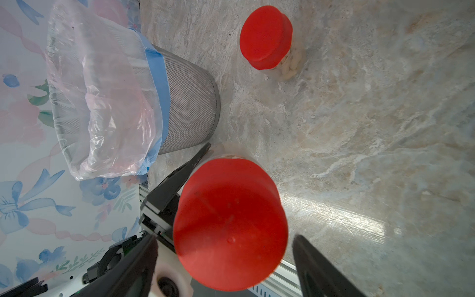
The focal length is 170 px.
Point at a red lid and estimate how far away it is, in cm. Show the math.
Location: (230, 225)
Edges: (174, 223), (287, 226)
Size in the image = √((287 − 174)² + (226 − 223)²) = 113 px
Real size ≈ 6.1 cm
Depth = focal length × real size ÷ size in the image = 170 × 6.1 ÷ 113 = 9.2 cm
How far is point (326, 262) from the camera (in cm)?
7.0
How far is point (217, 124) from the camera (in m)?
0.451
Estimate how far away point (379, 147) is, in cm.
26.4
